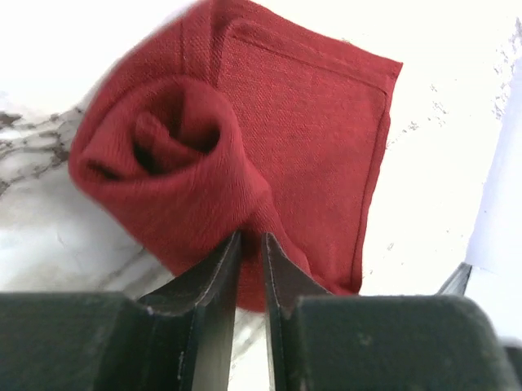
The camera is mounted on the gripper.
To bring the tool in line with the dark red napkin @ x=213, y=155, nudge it left.
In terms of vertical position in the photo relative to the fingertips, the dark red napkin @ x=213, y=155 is further up.
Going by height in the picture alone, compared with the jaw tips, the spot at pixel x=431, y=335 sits lower.
